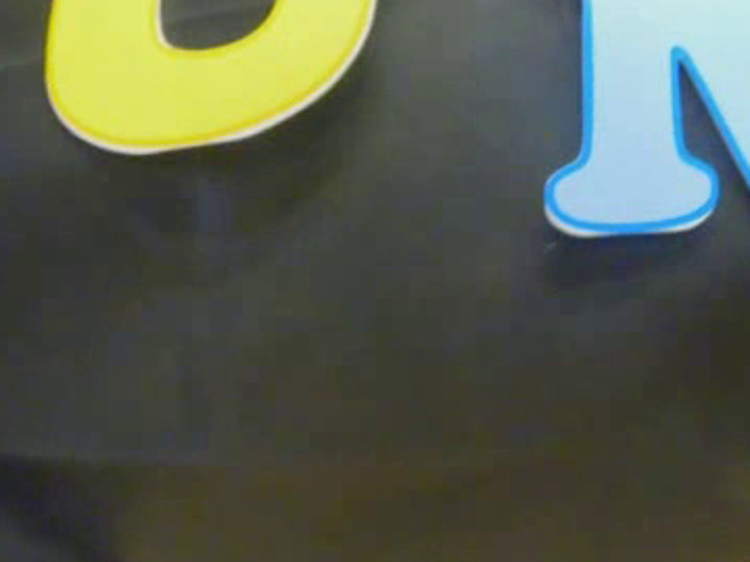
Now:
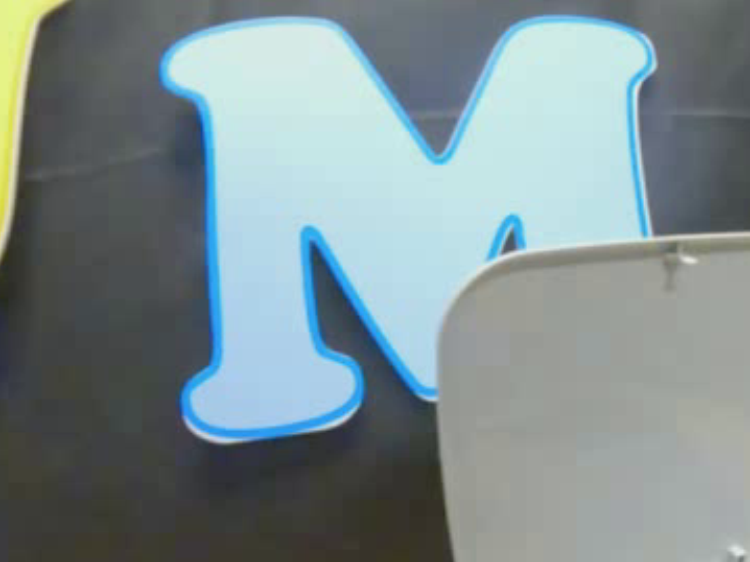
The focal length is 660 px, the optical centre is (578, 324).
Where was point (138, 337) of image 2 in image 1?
[489, 139]
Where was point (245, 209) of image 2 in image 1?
[619, 26]
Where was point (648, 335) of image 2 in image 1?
out of view
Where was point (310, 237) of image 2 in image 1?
[678, 56]
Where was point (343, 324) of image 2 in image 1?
[704, 136]
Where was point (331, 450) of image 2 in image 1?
[674, 254]
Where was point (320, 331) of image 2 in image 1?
[683, 139]
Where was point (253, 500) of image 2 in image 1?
[591, 303]
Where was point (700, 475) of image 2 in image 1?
out of view
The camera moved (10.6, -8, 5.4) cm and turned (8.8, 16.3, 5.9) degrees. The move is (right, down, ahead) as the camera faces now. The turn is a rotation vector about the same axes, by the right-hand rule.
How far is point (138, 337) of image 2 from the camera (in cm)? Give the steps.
Match in image 1: (489, 139)
Lens distortion: too large to triangulate
Depth by eye ≈ 38.0 cm
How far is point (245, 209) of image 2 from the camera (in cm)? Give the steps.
Match in image 1: (619, 26)
Lens distortion: too large to triangulate
Depth by eye ≈ 40.6 cm
